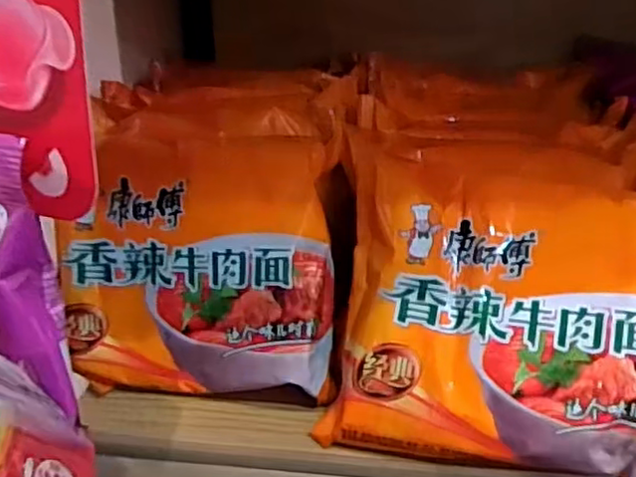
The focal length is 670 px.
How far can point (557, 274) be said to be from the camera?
30.0 cm

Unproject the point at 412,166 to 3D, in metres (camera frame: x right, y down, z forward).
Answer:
(0.049, -0.036, 0.340)

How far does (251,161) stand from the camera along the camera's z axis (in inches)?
13.83

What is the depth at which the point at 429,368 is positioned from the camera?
303 millimetres

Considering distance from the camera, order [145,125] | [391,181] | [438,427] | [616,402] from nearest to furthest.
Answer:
[616,402] → [438,427] → [391,181] → [145,125]

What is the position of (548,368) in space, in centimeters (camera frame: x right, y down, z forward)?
(10.3, 5.8, 28.9)

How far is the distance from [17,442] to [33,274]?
9.1 cm

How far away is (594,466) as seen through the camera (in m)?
0.285

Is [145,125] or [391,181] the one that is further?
[145,125]

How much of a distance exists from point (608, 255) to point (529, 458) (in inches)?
3.89

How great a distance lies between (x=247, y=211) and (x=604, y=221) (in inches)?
6.80

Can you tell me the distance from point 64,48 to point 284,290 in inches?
6.42

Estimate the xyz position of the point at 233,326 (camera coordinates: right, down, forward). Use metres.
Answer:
(-0.043, 0.046, 0.348)

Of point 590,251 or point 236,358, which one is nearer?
point 590,251

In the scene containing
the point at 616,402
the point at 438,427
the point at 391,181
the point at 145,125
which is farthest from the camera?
the point at 145,125

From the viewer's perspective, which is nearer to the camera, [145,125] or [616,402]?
[616,402]

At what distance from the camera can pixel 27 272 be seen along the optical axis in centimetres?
22.8

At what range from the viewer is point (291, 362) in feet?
1.107

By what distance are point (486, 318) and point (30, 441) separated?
0.201 meters

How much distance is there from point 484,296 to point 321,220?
0.092 metres

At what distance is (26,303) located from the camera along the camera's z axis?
22.9 centimetres

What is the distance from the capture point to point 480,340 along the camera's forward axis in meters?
0.300

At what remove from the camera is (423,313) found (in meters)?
0.310
